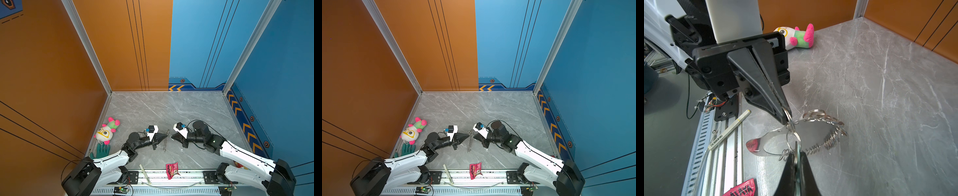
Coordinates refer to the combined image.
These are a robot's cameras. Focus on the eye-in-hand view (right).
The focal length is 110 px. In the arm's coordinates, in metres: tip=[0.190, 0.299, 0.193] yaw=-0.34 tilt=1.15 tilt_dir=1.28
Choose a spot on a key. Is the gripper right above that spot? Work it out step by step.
Key: at (797, 151)
Going straight down, the gripper lands at: (798, 158)
Gap right in the picture ~ 0.002 m
Gap up in the picture ~ 0.001 m
Picture right, in the arm's axes = (cos(yaw), sin(yaw)) = (cos(-0.34), sin(-0.34)) = (0.943, -0.333)
Picture up, in the arm's axes = (-sin(yaw), cos(yaw)) = (0.333, 0.943)
Move = gap right * picture right + gap up * picture up = 0.002 * (0.943, -0.333) + 0.001 * (0.333, 0.943) = (0.002, 0.000) m
New position = tip + move = (0.190, 0.299) + (0.002, 0.000) = (0.192, 0.299) m
Distance to move = sqrt(0.002**2 + 0.000**2) = 0.002 m
Lined up (within 0.02 m)? 0.002 < 0.02, so yes
